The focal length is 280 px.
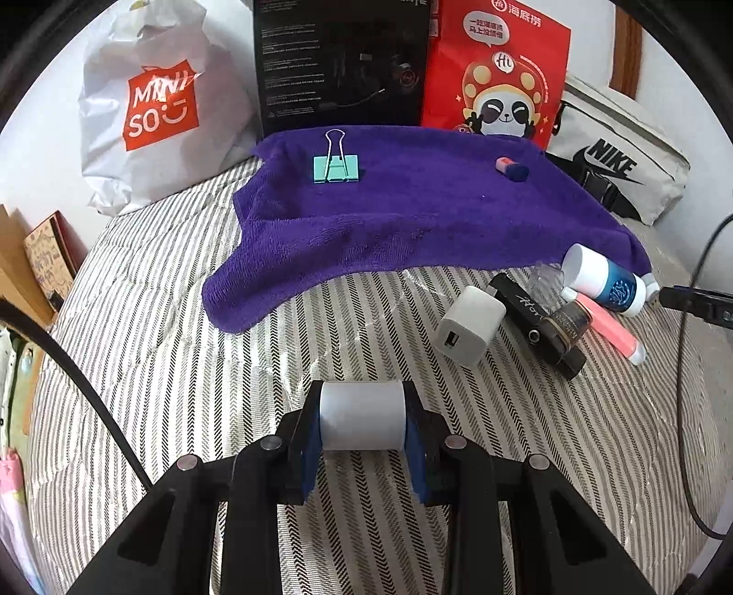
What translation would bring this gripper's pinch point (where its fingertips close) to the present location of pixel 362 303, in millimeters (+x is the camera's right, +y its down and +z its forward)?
(1, -43, 30)

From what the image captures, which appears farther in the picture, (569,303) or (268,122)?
(268,122)

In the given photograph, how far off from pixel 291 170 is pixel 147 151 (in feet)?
0.546

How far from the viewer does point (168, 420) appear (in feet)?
0.368

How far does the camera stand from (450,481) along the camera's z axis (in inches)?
2.53

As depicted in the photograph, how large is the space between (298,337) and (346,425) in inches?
2.55

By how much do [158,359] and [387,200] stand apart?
0.681 ft

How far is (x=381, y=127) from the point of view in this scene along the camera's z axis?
27.3 cm

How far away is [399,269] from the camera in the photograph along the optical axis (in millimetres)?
176

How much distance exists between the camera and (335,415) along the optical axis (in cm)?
9.5

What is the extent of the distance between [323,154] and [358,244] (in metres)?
0.184

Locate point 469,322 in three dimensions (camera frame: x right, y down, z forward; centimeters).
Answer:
(4.9, 0.2, 12.2)

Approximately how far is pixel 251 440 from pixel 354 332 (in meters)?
0.076

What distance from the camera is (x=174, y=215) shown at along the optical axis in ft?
0.751

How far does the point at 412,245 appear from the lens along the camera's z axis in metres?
0.161

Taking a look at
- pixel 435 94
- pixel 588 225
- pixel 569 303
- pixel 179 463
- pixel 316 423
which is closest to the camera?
pixel 179 463

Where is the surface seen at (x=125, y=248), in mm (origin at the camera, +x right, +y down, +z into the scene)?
(-237, -70, 202)

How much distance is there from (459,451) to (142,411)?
0.155 metres

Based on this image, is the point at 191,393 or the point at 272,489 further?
the point at 191,393

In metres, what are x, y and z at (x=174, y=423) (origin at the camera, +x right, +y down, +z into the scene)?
(-0.095, 0.054, 0.112)

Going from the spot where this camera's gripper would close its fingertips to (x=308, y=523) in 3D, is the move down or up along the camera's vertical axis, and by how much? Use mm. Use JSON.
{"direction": "down", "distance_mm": 50}

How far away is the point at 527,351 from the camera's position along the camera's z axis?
0.141 m

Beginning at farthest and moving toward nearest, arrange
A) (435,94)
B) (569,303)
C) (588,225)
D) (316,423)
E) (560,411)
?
(435,94) > (588,225) > (569,303) > (560,411) > (316,423)

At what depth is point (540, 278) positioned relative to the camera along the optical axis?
17.1 cm

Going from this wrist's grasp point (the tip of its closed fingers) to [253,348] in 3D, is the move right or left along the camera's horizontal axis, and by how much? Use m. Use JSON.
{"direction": "left", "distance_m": 0.057}

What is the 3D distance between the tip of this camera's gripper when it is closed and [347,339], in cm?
2.9
